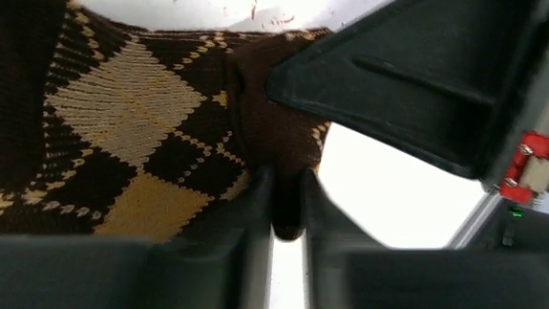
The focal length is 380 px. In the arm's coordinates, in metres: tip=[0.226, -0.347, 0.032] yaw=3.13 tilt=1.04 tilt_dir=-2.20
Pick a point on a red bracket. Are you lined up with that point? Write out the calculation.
Red bracket: pixel (524, 157)
Spot straight below the gripper: (289, 175)
Offset right in the image ≈ 0.010 m
Offset up in the image ≈ 0.016 m
Image right, in the arm's axes = (cos(yaw), sin(yaw)) = (cos(3.13), sin(3.13)) = (-1.000, 0.012)
Image up, in the arm's axes = (-sin(yaw), cos(yaw)) = (-0.012, -1.000)
Move = offset right * image right + offset up * image up = 0.010 * (-1.000, 0.012) + 0.016 * (-0.012, -1.000) = (-0.010, -0.016) m
Goal = tip + move = (0.226, -0.347) + (-0.010, -0.016) = (0.216, -0.363) m
Length of the move = sqrt((-0.010)^2 + (-0.016)^2) = 0.019 m
Lined up (within 0.02 m)? 0.019 < 0.02, so yes
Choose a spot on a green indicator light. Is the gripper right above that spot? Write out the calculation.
Green indicator light: pixel (516, 213)
Spot straight below the gripper: (289, 175)
Offset right in the image ≈ 0.308 m
Offset up in the image ≈ -0.085 m
Image right, in the arm's axes = (cos(yaw), sin(yaw)) = (cos(3.13), sin(3.13)) = (-1.000, 0.012)
Image up, in the arm's axes = (-sin(yaw), cos(yaw)) = (-0.012, -1.000)
Move = offset right * image right + offset up * image up = 0.308 * (-1.000, 0.012) + (-0.085) * (-0.012, -1.000) = (-0.307, 0.089) m
Goal = tip + move = (0.226, -0.347) + (-0.307, 0.089) = (-0.081, -0.258) m
Length of the move = sqrt((-0.307)^2 + 0.089^2) = 0.320 m
Lined up (within 0.02 m)? 0.320 >= 0.02, so no
